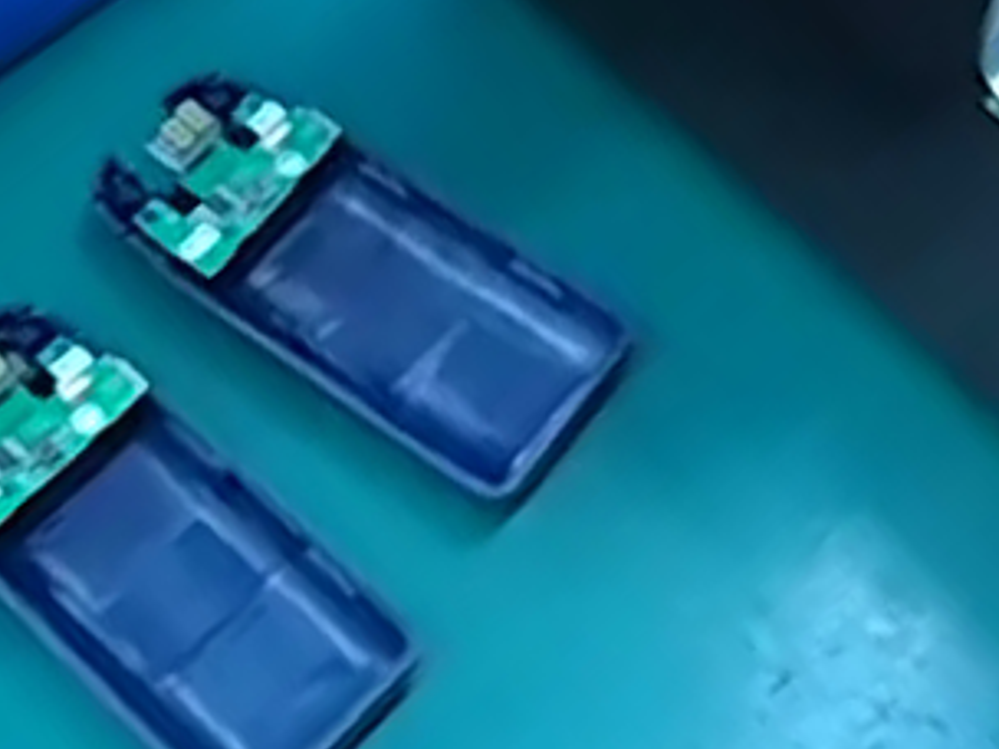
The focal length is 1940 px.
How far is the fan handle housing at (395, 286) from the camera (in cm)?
36.4
